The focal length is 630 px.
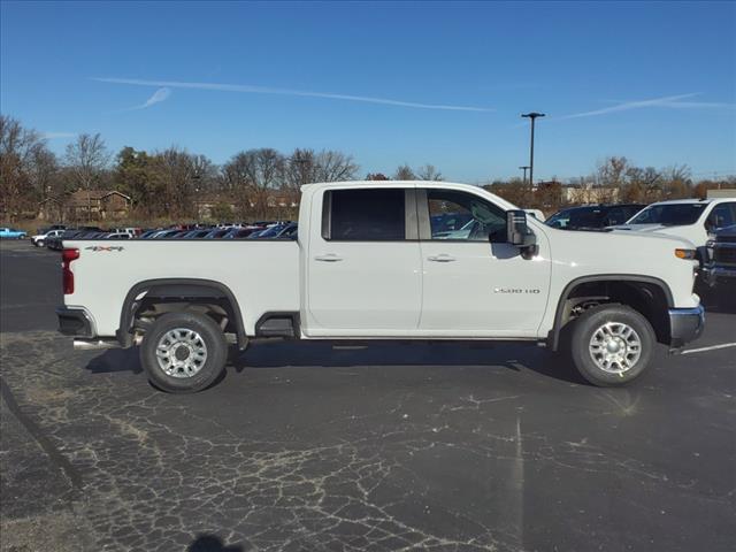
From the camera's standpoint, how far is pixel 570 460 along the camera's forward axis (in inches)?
168

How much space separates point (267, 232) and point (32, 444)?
2303 centimetres

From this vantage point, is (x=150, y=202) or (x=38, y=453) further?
(x=150, y=202)

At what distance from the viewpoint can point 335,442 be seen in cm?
466

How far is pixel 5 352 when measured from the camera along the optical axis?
8.04 m

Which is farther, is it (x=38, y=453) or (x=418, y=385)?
(x=418, y=385)

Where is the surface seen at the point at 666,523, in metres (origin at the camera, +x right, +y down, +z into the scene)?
(1.62, 1.34, 3.41)

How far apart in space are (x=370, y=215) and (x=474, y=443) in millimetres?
2328

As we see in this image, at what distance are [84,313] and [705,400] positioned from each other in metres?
5.69

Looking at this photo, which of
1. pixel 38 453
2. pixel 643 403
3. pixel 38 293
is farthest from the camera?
pixel 38 293

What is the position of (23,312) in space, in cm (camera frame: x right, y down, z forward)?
(-641, 67, 1169)

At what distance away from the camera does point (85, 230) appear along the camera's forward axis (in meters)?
51.5

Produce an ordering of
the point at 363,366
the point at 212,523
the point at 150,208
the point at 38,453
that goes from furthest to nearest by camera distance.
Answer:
1. the point at 150,208
2. the point at 363,366
3. the point at 38,453
4. the point at 212,523

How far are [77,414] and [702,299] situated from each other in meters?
10.9

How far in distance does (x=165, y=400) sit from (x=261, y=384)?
3.09 feet

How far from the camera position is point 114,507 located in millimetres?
3693

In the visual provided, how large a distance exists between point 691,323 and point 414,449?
308 centimetres

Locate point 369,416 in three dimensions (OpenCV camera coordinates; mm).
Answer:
(14, 1171, 5219)

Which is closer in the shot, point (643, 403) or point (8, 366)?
point (643, 403)

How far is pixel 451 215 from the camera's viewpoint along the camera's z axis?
19.6 feet

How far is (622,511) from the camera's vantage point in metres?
3.55

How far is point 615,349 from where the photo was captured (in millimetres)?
5871

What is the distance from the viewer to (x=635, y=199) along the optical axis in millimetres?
44094
